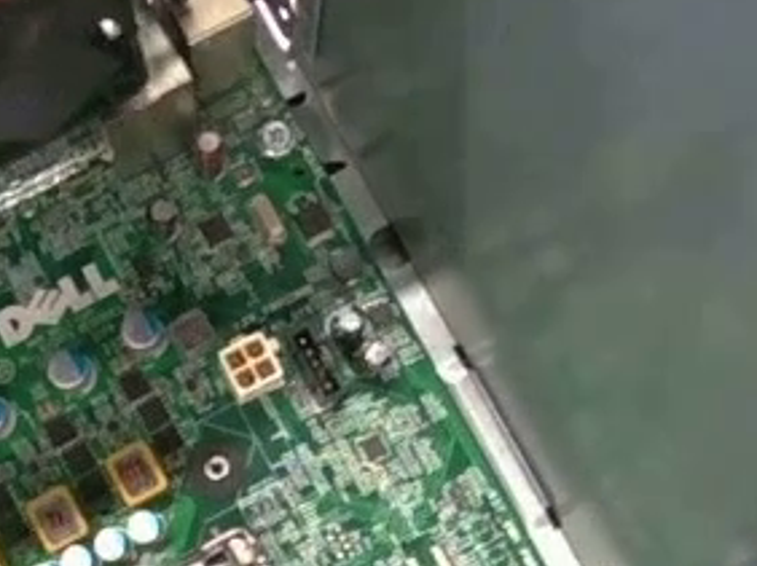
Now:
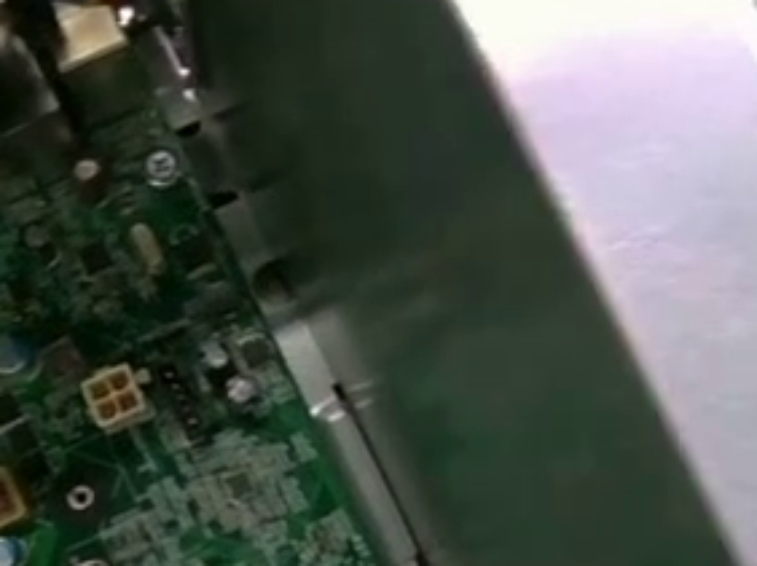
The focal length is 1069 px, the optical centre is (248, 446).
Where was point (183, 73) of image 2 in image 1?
[286, 44]
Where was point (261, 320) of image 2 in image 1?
[384, 284]
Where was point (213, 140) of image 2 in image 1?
[320, 110]
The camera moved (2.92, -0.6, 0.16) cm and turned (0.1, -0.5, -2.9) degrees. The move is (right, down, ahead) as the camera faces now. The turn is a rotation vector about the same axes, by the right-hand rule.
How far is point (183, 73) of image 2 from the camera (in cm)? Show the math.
Same point in image 1: (286, 44)
Lens distortion: small
With the camera's turn undone = (286, 44) rotated by (-0.1, 0.5, 2.9) degrees = (316, 49)
Disparity in x = 316 - 183 = 133 px
Pixels from centre = 316 - 248 = 68 px
Depth = (focal length * move right - pixels from centre * move ahead) / disparity = (1069 * 2.92 - 68 * 0.16) / 133 = (3121.48 - 10.88) / 133 = 3110.6 / 133 = 23.4 cm
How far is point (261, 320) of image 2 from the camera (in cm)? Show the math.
Same point in image 1: (384, 284)
Lens distortion: small
With the camera's turn undone = (384, 284) rotated by (-0.1, 0.5, 2.9) degrees = (401, 293)
Disparity in x = 401 - 261 = 140 px
Pixels from centre = 401 - 248 = 153 px
Depth = (focal length * move right - pixels from centre * move ahead) / disparity = (1069 * 2.92 - 153 * 0.16) / 140 = (3121.48 - 24.48) / 140 = 3097 / 140 = 22.1 cm
